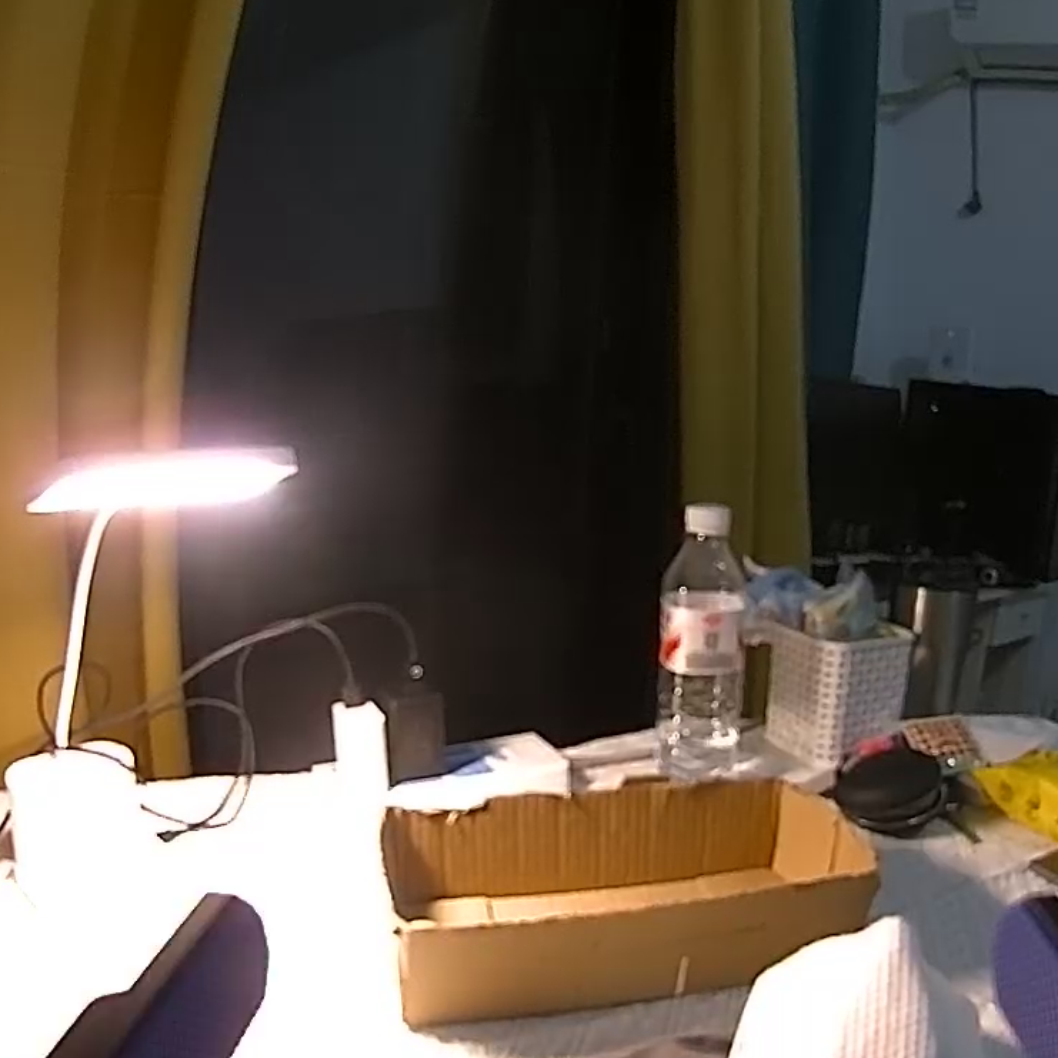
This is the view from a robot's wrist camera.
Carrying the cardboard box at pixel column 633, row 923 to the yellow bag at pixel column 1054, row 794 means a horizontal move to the right in the frame.
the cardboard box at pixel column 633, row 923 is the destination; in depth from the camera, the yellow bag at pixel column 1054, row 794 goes closer
